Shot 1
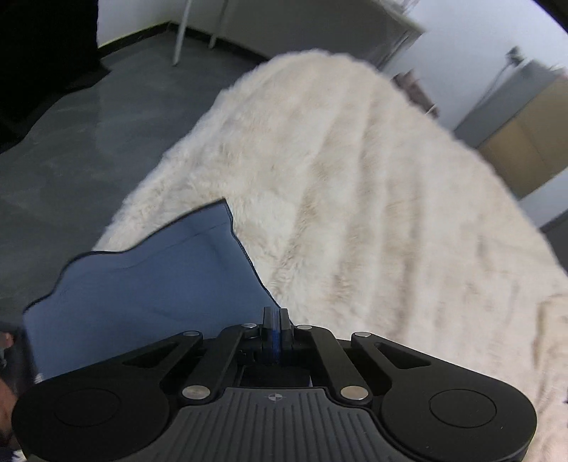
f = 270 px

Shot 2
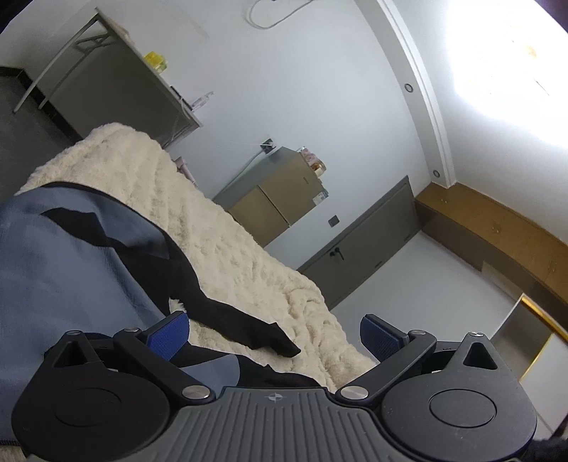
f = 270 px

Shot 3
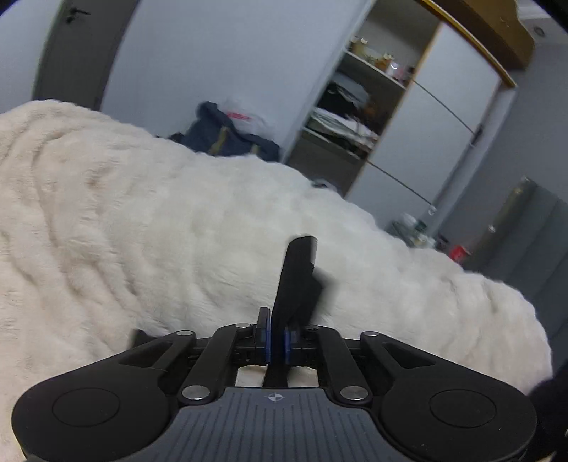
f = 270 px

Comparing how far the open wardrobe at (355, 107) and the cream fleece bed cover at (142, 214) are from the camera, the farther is the open wardrobe.
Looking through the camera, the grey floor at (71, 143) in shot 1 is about 82.5 centimeters away.
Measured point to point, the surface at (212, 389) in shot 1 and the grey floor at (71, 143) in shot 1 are 125.1 centimeters apart.
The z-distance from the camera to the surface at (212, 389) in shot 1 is 6.3 centimeters.
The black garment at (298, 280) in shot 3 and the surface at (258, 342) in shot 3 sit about 3.1 centimeters from each other.
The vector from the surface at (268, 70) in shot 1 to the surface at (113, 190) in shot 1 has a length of 70.7 centimeters.
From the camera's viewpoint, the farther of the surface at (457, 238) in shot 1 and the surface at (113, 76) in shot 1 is the surface at (113, 76) in shot 1.
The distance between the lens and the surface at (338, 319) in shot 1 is 28.1 centimeters.
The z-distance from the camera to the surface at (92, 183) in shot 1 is 81.2 centimeters.
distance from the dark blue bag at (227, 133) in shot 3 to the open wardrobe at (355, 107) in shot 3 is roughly 78.2 centimeters
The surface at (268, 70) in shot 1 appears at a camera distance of 44.9 centimeters.
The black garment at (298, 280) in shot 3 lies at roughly 11.4 centimeters from the camera.
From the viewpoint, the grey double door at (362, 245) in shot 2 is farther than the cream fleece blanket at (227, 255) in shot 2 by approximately 201.2 centimeters.
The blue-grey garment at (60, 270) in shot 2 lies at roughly 18.6 centimeters from the camera.
